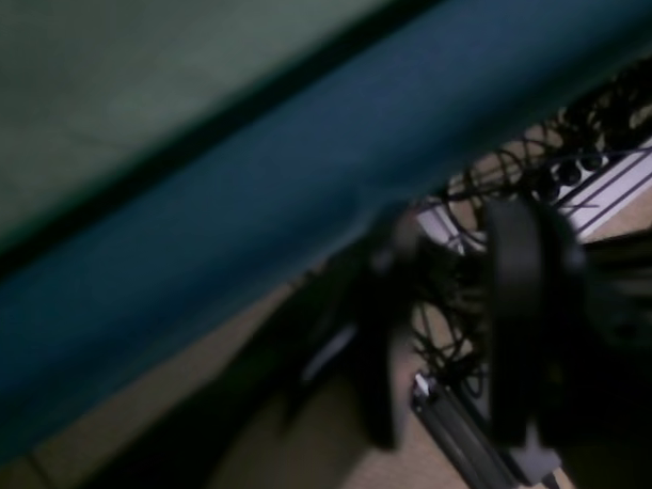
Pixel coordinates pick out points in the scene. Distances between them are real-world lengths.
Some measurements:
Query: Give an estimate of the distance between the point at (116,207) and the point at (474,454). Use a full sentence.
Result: The point at (116,207) and the point at (474,454) sit about 75.9 cm from each other.
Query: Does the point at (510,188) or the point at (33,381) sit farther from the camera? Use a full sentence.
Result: In this photo, of the point at (510,188) and the point at (33,381), the more distant one is the point at (510,188).
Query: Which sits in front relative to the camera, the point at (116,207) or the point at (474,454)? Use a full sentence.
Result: Between the point at (116,207) and the point at (474,454), the one that comes first in depth is the point at (116,207).
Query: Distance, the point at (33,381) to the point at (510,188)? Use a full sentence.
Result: From the point at (33,381) to the point at (510,188) it is 77.9 cm.
